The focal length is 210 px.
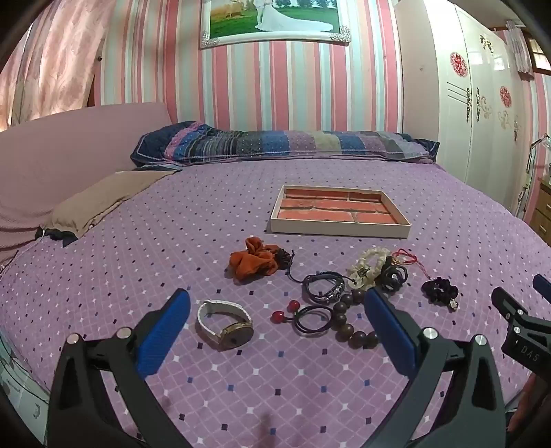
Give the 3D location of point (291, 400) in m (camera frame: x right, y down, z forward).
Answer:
(0.017, 0.190, 0.174)

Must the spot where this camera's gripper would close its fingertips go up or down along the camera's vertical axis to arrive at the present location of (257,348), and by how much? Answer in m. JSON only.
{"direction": "down", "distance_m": 0.119}

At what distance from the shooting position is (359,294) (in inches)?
11.24

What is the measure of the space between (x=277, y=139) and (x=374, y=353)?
50.08 inches

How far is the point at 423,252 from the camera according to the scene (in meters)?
0.381

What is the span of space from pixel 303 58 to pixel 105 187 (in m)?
1.818

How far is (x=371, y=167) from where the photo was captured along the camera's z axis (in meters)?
1.060

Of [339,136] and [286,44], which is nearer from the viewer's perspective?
[339,136]

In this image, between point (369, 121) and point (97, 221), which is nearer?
point (97, 221)

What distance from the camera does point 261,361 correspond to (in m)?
0.219

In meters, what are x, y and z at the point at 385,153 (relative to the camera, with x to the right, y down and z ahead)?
(0.740, -0.489, 1.235)

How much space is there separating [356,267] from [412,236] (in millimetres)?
232

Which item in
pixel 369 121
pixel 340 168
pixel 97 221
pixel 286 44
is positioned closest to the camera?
pixel 97 221

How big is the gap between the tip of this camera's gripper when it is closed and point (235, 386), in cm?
16.7

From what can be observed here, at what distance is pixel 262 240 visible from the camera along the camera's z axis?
0.457 metres

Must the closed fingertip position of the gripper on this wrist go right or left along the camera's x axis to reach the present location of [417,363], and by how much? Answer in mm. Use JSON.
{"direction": "right", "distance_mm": 51}

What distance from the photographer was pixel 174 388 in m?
0.175

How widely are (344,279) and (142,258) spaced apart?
41.0 cm

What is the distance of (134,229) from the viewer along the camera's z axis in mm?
516

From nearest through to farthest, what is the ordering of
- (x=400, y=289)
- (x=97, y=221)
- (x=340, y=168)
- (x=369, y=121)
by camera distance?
(x=400, y=289)
(x=97, y=221)
(x=340, y=168)
(x=369, y=121)

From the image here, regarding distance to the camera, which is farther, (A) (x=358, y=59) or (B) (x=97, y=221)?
(A) (x=358, y=59)

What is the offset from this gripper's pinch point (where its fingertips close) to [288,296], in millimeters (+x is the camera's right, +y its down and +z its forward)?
(20, 73, 183)

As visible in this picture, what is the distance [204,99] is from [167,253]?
5.944 feet

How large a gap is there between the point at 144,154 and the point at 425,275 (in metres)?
1.636

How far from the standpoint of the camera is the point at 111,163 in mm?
1014

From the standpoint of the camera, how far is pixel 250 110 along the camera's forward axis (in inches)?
67.28

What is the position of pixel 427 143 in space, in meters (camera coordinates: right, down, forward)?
(1.182, -0.641, 1.253)
